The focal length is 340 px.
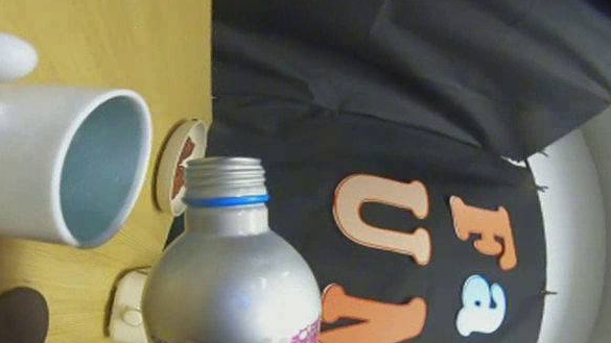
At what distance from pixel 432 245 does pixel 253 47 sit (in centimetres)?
76.7

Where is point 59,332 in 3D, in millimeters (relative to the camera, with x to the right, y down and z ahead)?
(-229, 164, 224)

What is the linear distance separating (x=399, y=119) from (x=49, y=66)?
3.245 ft

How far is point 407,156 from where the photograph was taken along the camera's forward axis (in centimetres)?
96.7

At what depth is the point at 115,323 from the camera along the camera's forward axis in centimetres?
34.3

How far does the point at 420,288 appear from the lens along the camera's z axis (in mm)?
758

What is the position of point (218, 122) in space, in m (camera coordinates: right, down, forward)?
(-0.236, -0.166, 0.946)

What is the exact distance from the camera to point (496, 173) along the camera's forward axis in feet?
3.315

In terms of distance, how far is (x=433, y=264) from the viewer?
2.621 ft

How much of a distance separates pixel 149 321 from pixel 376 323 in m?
0.715

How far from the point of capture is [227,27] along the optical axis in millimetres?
849

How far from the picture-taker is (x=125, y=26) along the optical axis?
0.281 meters

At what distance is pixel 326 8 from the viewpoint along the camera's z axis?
2.626 ft

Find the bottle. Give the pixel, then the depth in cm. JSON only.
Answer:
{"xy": [234, 319], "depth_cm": 8.8}

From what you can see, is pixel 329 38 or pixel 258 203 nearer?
pixel 258 203

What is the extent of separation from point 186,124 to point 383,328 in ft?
2.094

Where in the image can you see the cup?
(20,164)

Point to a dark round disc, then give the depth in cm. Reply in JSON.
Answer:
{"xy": [10, 332], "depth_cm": 14.8}

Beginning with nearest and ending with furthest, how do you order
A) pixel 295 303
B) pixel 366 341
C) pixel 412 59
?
pixel 295 303 → pixel 366 341 → pixel 412 59

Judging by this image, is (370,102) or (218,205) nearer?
(218,205)
